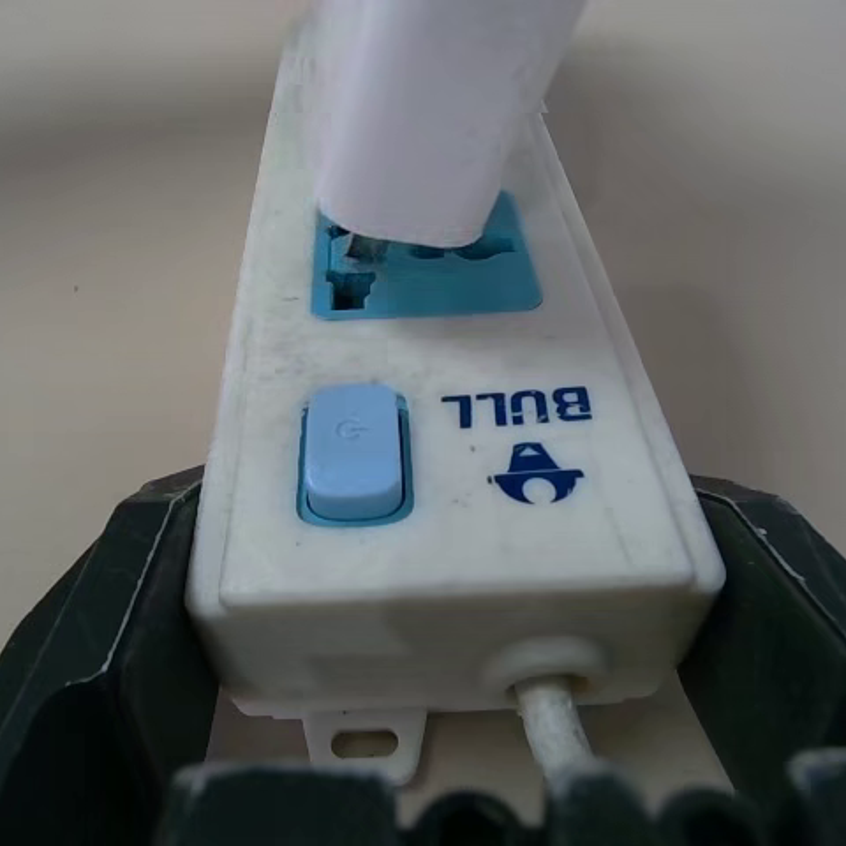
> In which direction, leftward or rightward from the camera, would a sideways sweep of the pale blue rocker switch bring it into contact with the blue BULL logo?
rightward
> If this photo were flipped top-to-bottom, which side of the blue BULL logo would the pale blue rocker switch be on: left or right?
left
